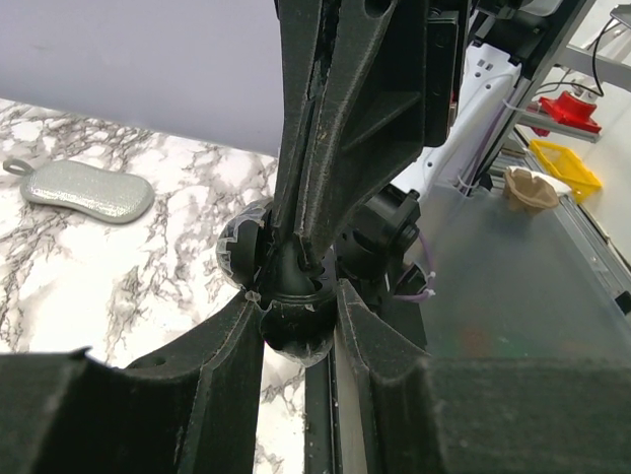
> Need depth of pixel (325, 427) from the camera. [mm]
Approximately 393 millimetres.
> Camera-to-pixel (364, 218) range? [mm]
Depth: 457 millimetres.
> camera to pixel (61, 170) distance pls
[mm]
529 millimetres or so.
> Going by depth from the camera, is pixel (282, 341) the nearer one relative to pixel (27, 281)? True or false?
True.
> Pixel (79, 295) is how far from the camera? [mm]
Roughly 425 millimetres.
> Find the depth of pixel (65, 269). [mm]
About 443 millimetres.
